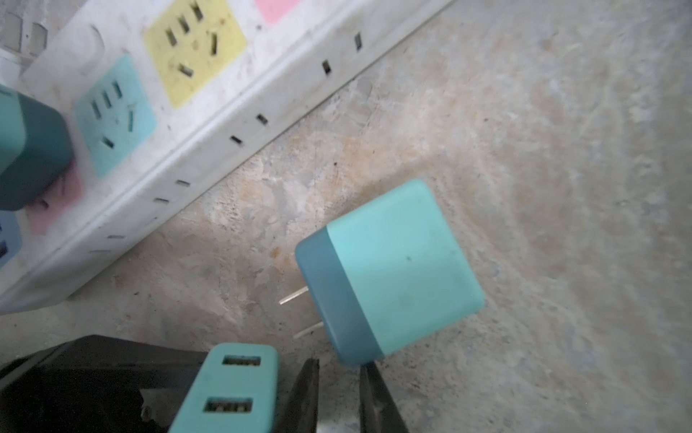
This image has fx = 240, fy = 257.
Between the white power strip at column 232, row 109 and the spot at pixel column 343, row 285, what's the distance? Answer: 6.9 cm
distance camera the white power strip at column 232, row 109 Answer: 8.6 cm
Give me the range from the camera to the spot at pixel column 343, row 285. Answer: 7.7 cm
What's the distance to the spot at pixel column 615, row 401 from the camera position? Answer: 8.1 cm
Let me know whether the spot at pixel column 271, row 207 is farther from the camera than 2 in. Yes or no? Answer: yes
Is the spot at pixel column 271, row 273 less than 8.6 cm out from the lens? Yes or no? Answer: no
